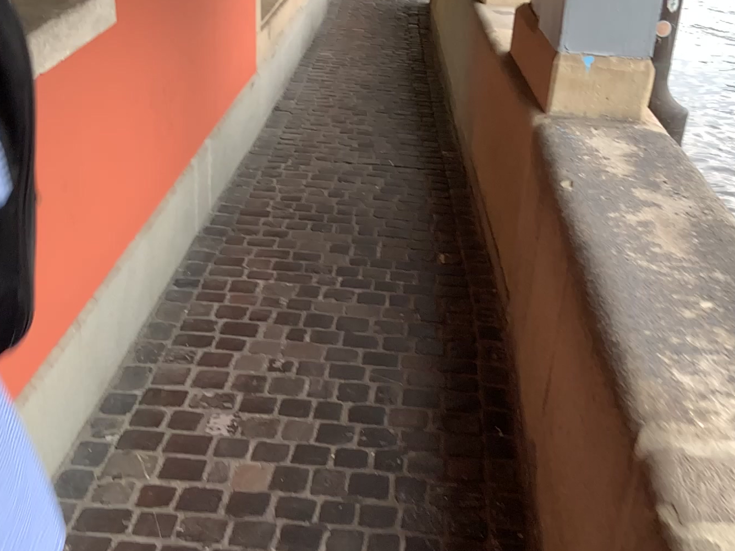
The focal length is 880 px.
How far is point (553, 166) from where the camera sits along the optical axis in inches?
89.4

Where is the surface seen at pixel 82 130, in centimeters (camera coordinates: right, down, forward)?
(-67, -34, 208)

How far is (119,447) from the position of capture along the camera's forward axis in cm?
217

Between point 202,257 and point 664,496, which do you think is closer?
point 664,496

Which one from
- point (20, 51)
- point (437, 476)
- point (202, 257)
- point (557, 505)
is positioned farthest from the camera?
point (202, 257)

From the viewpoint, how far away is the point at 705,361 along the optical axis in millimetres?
1420

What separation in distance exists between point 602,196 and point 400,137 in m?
2.59

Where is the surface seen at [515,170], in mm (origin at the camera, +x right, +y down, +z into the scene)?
(450, -317, 2636)

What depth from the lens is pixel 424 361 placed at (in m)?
2.62

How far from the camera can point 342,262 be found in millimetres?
3192

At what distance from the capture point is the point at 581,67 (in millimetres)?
2636

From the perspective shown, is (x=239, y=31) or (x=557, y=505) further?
(x=239, y=31)

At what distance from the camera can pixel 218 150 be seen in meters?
3.64

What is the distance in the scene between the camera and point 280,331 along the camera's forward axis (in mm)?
2710

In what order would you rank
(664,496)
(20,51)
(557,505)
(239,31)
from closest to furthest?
(20,51) < (664,496) < (557,505) < (239,31)

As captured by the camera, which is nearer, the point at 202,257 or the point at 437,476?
the point at 437,476

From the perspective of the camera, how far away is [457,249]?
11.0 ft

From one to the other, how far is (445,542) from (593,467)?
648 millimetres

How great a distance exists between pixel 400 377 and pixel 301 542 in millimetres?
712

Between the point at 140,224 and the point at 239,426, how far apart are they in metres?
0.74

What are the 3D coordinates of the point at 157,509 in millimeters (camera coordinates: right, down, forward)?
(-464, 515, 1983)

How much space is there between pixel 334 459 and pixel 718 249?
1.03m

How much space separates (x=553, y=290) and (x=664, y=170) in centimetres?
52
